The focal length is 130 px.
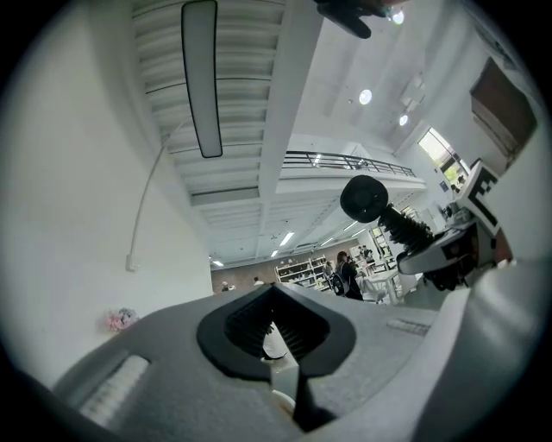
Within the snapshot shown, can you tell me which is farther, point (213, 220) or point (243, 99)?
point (213, 220)

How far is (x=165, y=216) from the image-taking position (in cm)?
108.7

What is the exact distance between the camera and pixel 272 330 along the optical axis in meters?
1.759

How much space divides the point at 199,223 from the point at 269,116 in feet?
6.920

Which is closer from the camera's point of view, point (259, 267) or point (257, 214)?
point (257, 214)

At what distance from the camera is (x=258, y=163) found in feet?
5.758

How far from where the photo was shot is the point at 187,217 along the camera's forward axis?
5.604 ft

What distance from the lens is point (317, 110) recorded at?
11.593ft

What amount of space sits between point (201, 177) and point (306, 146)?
432.9cm

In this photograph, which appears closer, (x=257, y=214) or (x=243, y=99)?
(x=243, y=99)

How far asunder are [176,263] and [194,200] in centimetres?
110.4

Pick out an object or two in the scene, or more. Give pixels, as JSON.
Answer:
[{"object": "dryer", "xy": [366, 198]}]

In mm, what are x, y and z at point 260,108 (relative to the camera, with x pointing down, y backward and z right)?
(-1130, -1078, -129)

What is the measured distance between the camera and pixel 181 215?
150.5cm

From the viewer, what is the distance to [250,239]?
4346 mm

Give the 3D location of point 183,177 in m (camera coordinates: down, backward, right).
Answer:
(-0.597, -1.574, -1.259)

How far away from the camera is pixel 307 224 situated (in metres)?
4.416

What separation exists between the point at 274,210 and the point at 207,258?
6.010 ft
